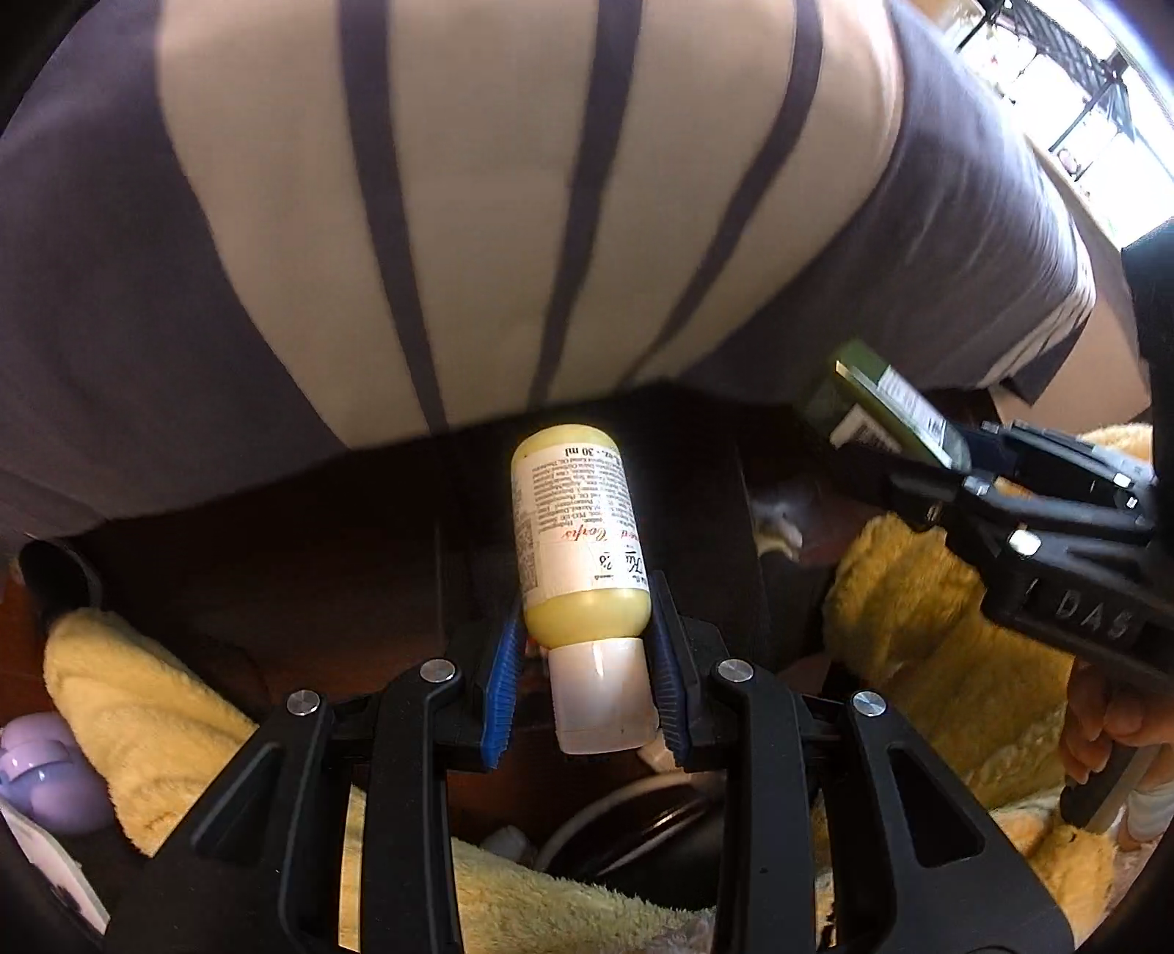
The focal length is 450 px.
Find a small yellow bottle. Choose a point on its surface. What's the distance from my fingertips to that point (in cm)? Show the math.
Where the fingertips would meet: pixel (588, 592), depth ~ 13.1 cm
Small yellow bottle: pixel (580, 561), depth ~ 9.7 cm
Ahead = object depth - fingertip depth = 9.7 - 13.1 = -3.4 cm
Right of the fingertips ~ -0.2 cm
Down from the fingertips ~ -1.6 cm
Distance = sqrt(ahead**2 + right**2 + down**2) = sqrt((-3.4)**2 + (-0.2)**2 + (-1.6)**2) = 3.8 cm
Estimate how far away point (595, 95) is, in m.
0.08
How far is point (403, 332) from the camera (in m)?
0.14
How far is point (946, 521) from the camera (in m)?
0.09
